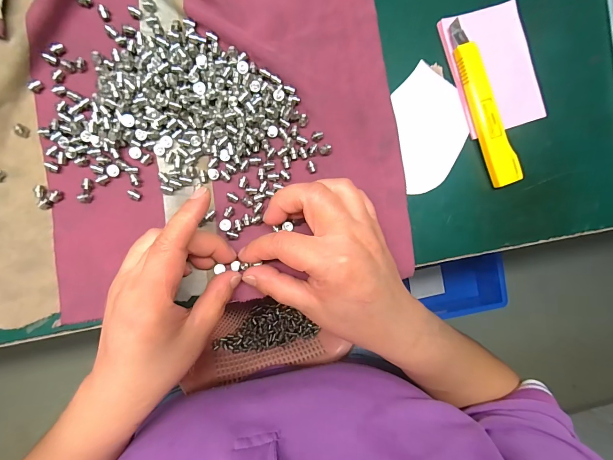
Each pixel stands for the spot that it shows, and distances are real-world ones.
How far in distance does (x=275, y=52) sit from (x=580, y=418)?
4.838 feet

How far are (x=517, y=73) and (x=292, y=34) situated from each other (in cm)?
18.3

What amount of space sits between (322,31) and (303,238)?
16.6 cm

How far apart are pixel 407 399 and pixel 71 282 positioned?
0.866 ft

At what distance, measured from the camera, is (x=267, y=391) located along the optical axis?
0.254 metres

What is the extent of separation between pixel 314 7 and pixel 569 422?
0.393m

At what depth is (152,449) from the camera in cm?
21.7

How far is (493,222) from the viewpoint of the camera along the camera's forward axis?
27.7 cm

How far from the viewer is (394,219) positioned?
0.858ft

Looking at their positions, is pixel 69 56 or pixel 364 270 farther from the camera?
pixel 69 56

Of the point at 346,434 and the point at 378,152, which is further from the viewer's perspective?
the point at 378,152

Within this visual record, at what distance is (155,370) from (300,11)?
275 mm

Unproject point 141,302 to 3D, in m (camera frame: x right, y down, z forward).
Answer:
(-0.095, 0.042, 0.184)

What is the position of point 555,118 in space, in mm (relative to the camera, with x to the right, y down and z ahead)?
(208, -92, 292)

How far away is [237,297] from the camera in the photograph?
24.7 cm

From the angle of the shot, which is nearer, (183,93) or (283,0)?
(183,93)

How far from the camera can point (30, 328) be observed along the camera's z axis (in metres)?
0.227

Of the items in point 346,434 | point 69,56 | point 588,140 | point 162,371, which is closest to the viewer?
point 162,371

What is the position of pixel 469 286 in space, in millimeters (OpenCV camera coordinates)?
(530, 189, 1096)

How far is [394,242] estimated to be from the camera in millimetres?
263

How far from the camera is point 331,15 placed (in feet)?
0.868

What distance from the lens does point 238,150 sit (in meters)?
0.242

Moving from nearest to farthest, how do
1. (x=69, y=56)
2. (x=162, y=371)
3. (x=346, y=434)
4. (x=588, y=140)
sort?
(x=162, y=371), (x=346, y=434), (x=69, y=56), (x=588, y=140)
